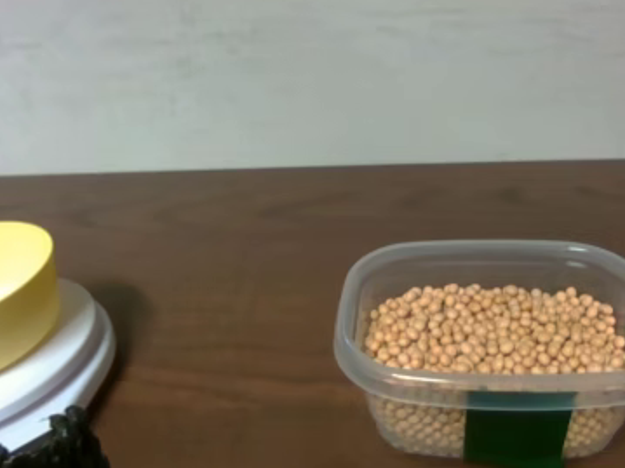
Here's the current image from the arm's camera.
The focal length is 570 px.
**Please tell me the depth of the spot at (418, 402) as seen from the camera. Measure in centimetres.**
24.0 centimetres

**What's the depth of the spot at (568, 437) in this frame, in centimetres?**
24.9 centimetres

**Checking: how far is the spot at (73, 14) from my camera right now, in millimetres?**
590 millimetres

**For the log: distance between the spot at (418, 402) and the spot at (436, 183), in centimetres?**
35.8 centimetres

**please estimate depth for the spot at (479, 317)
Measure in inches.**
11.7 inches

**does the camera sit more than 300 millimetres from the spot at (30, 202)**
Yes

